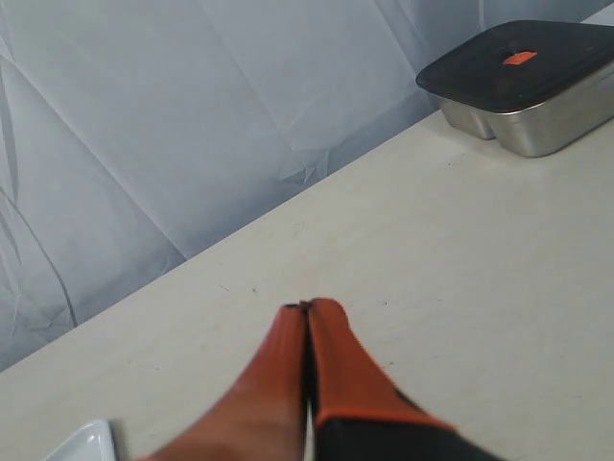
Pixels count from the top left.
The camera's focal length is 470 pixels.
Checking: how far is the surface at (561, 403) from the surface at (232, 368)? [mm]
290mm
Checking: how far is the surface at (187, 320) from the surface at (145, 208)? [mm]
249mm
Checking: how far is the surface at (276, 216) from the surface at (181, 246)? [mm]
204mm
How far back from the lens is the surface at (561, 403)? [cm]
29.4cm
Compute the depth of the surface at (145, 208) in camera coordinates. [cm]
75.8cm
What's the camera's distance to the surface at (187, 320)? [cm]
58.2cm
